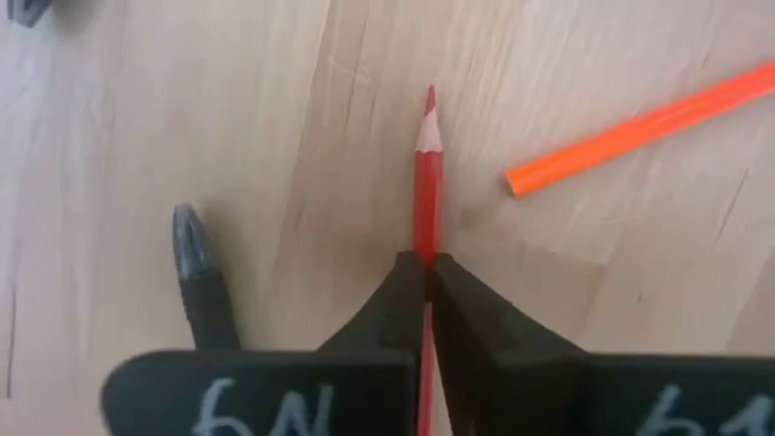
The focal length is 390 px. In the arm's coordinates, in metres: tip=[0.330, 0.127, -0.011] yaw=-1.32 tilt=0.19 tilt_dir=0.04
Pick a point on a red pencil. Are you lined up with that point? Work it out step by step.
Red pencil: at (426, 182)
Where the gripper would land: (424, 283)
Error right in the picture ≈ -0.001 m
Error up in the picture ≈ 0.029 m
Picture right, in the arm's axes = (cos(yaw), sin(yaw)) = (cos(-1.32), sin(-1.32)) = (0.248, -0.969)
Picture up, in the arm's axes = (-sin(yaw), cos(yaw)) = (0.969, 0.248)
Move = error right * picture right + error up * picture up = -0.001 * (0.248, -0.969) + 0.029 * (0.969, 0.248) = (0.028, 0.008) m
New position = tip + move = (0.330, 0.127) + (0.028, 0.008) = (0.358, 0.135) m
Distance to move = sqrt(0.028^2 + 0.008^2) = 0.029 m
Lined up (within 0.02 m)? 0.029 >= 0.02, so no
